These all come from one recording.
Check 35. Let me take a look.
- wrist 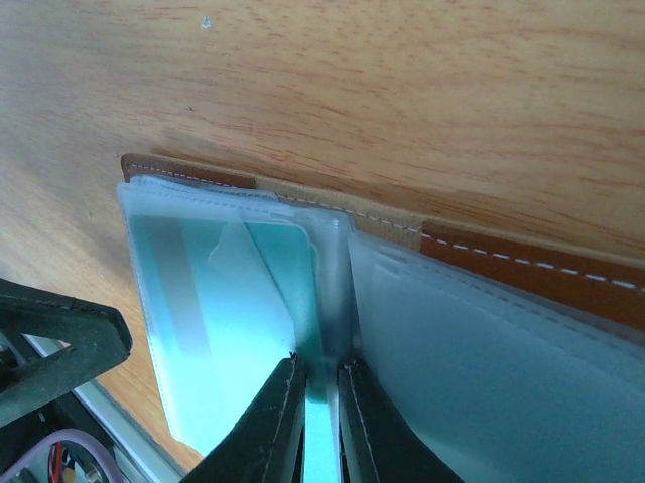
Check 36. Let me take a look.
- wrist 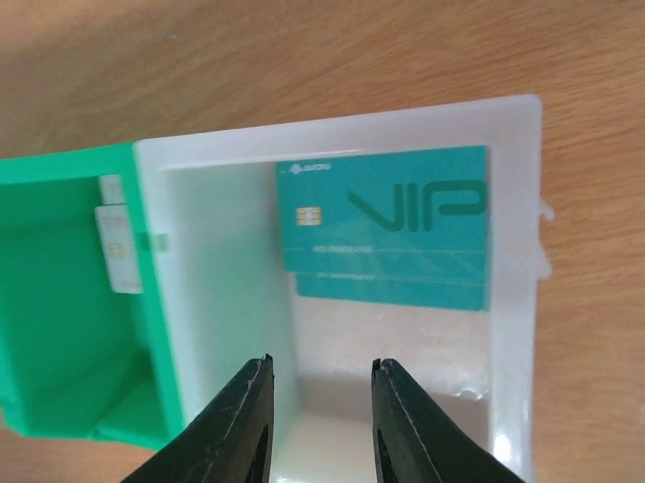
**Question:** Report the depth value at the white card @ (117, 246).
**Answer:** 23.4 cm

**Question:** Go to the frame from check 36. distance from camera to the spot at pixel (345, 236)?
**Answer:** 17.9 cm

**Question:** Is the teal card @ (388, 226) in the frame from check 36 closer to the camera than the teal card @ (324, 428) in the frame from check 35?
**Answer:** No

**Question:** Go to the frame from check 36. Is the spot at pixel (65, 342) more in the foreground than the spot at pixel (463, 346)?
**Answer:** No

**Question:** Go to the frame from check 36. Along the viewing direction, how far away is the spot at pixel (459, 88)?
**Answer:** 16.1 cm

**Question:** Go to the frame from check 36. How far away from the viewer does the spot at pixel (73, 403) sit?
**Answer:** 22.7 cm

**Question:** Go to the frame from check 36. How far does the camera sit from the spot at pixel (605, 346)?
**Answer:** 16.2 cm

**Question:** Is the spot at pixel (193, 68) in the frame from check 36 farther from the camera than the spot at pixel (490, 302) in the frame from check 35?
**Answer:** Yes

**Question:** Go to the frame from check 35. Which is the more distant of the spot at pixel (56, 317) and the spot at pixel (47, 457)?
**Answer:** The spot at pixel (47, 457)

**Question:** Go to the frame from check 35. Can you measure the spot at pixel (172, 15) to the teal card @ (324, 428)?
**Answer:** 10.7 cm

